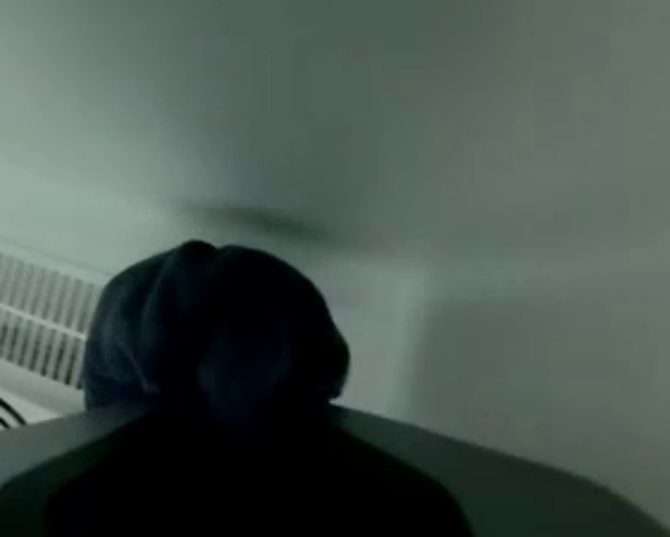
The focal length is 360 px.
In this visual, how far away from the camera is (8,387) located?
0.116 meters

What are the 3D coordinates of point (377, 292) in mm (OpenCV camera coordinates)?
(19, 10, 162)

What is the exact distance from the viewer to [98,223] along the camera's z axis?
5.17 inches

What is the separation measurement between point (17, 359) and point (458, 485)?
16.9 centimetres

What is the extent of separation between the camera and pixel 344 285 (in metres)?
0.159

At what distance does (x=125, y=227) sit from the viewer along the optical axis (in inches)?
5.29

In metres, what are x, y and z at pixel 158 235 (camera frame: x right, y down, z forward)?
(-0.074, -0.013, 0.139)

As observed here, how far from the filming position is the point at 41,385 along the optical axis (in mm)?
123

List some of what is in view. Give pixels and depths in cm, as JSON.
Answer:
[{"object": "bunched dark cloth", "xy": [208, 330], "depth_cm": 9.7}]

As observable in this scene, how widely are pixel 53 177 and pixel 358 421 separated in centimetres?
15.1

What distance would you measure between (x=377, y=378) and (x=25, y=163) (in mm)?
184

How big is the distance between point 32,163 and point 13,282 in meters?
0.056

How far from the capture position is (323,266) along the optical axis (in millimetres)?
156

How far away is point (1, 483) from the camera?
0.040 metres

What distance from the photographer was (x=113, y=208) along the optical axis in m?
0.131
